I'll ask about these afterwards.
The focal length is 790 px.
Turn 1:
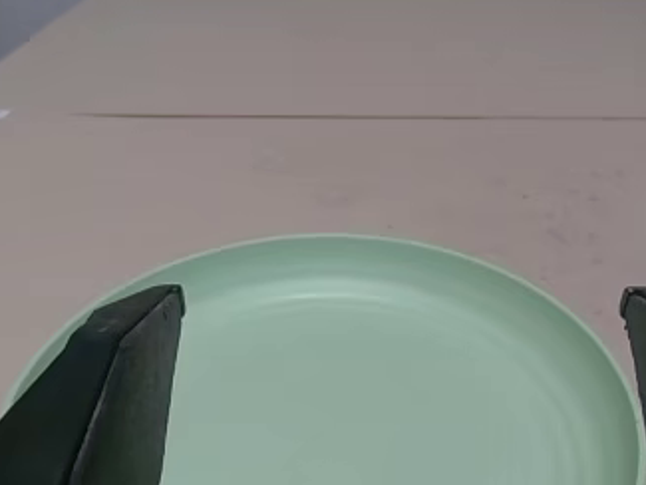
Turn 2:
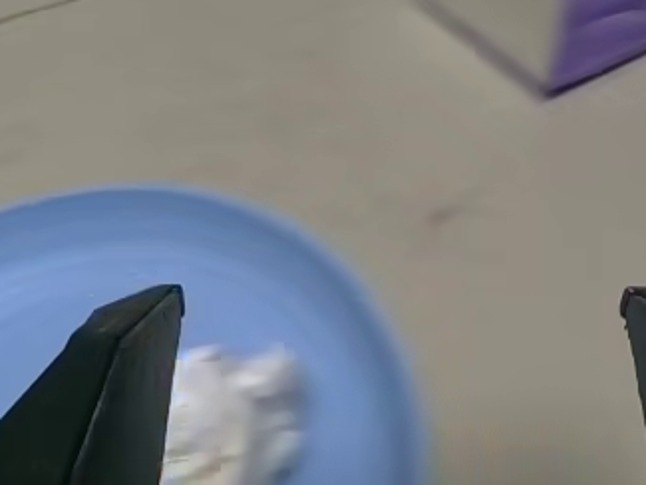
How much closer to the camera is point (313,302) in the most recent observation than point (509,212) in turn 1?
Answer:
0.164 m
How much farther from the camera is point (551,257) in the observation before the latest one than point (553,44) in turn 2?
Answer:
0.058 m
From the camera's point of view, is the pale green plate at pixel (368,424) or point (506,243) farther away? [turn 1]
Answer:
point (506,243)
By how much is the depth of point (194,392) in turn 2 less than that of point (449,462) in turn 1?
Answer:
0.057 m
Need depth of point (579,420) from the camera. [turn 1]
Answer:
around 0.235 m
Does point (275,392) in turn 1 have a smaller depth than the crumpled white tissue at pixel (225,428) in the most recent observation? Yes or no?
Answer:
no
